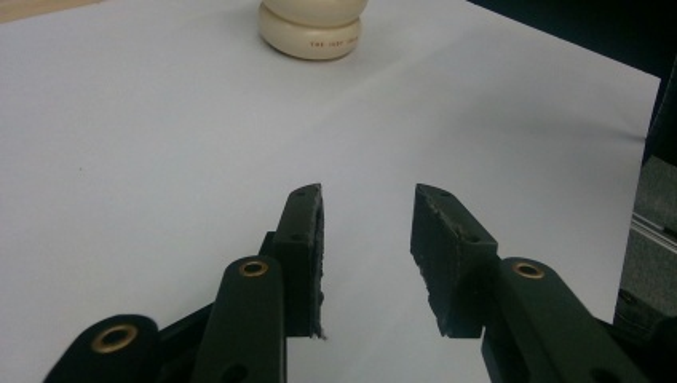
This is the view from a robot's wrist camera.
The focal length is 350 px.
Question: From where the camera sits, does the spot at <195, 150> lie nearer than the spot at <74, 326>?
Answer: no

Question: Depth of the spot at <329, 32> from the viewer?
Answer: Seen from the camera, the spot at <329, 32> lies at a depth of 310 mm.

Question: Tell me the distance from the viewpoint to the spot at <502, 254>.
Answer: From where the picture was taken, the spot at <502, 254> is about 225 mm away.

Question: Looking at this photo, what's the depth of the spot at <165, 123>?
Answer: From the viewpoint of this photo, the spot at <165, 123> is 252 mm away.

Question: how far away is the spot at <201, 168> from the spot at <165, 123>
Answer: The spot at <201, 168> lies at a distance from the spot at <165, 123> of about 53 mm.

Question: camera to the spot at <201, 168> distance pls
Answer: The camera is separated from the spot at <201, 168> by 231 mm.

